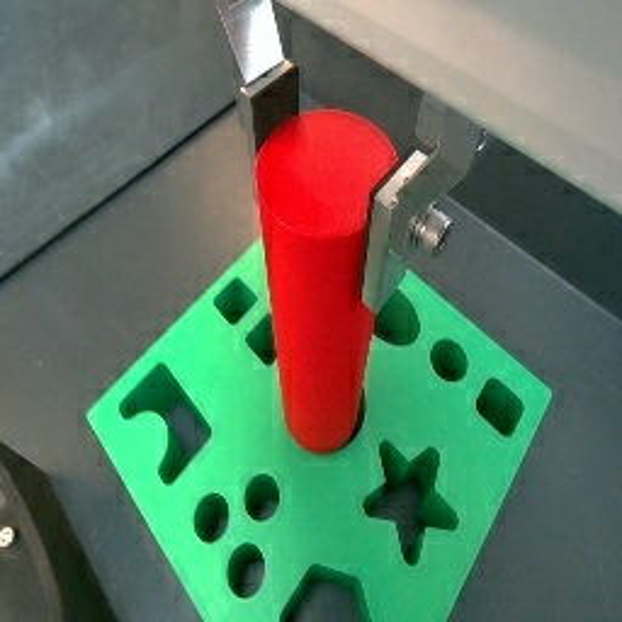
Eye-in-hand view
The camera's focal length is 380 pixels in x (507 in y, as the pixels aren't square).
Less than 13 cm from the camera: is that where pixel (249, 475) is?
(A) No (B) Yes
A
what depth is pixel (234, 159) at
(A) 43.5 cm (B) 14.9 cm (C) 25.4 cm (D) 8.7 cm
A
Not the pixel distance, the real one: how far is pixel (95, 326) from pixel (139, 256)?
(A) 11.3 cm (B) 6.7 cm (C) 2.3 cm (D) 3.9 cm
B
